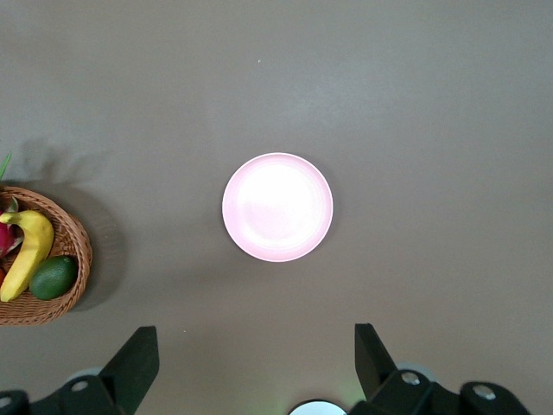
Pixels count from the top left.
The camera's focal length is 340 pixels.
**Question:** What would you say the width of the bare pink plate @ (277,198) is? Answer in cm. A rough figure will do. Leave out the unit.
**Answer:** 20

